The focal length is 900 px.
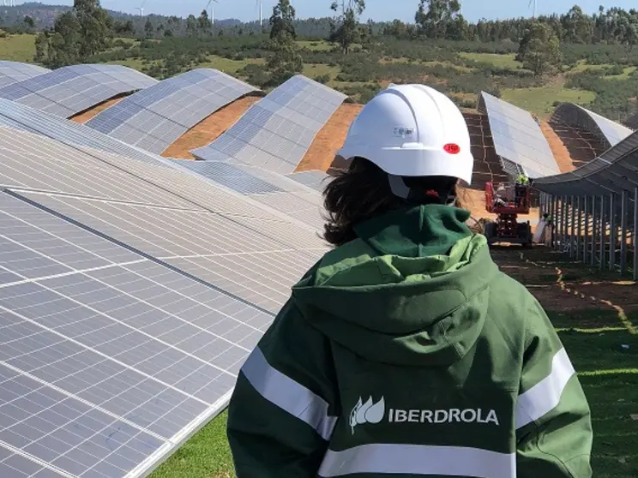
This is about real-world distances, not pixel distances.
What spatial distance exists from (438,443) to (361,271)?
0.56 m

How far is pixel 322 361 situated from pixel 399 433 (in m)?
0.31

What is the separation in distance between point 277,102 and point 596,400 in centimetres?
3386

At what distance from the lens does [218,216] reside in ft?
49.9

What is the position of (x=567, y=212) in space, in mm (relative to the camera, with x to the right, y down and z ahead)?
(10559, -1113, 38062)

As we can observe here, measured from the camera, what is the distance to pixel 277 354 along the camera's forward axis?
2.50m

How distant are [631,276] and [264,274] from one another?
19.3 m

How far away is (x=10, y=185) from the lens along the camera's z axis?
10.4m

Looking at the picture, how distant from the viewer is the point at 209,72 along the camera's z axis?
5004cm

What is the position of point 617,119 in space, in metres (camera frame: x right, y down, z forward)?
(26.17, -10.48, 78.30)

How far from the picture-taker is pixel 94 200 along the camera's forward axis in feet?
38.9

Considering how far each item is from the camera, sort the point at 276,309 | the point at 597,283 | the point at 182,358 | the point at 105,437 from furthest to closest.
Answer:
the point at 597,283
the point at 276,309
the point at 182,358
the point at 105,437

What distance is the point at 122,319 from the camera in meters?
8.24

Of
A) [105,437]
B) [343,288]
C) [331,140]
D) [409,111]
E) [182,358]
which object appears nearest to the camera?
[343,288]

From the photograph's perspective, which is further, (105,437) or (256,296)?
(256,296)

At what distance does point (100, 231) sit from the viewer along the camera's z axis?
409 inches

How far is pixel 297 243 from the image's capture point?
16539mm

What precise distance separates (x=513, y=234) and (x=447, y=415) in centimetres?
3515

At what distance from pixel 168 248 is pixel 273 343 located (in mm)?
8656

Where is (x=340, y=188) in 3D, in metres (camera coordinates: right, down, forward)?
(0.07, -0.16, 2.83)

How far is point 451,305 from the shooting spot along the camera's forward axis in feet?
7.96

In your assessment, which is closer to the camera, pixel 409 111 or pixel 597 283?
pixel 409 111

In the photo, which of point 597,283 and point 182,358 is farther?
point 597,283
